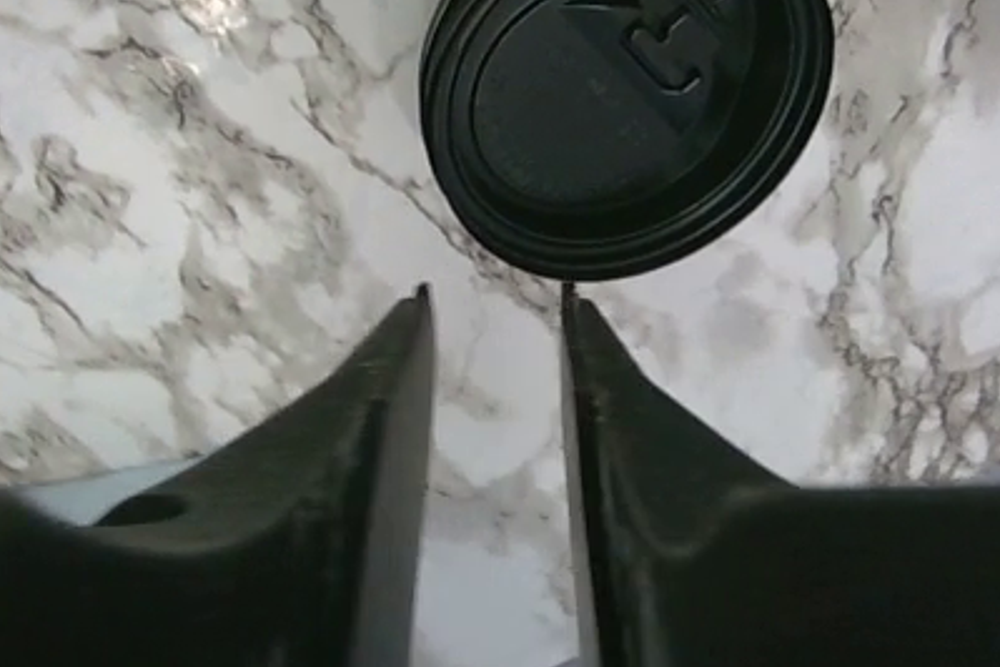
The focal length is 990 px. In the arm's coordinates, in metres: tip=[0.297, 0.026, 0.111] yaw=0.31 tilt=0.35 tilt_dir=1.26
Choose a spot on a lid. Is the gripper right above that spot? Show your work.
Lid: pixel (625, 76)
Where the gripper would land: (435, 102)
Error right in the image ≈ 0.044 m
Error up in the image ≈ -0.003 m
Image right, in the arm's axes = (cos(yaw), sin(yaw)) = (cos(0.31), sin(0.31)) = (0.952, 0.305)
Image up, in the arm's axes = (-sin(yaw), cos(yaw)) = (-0.305, 0.952)
Move = error right × image right + error up × image up = 0.044 × (0.952, 0.305) + (-0.003) × (-0.305, 0.952) = (0.043, 0.011) m
Target = tip + move = (0.297, 0.026) + (0.043, 0.011) = (0.340, 0.037) m
Distance to move = √(0.043² + 0.011²) = 0.044 m
Lined up (within 0.02 m)? 0.044 ≥ 0.02, so no
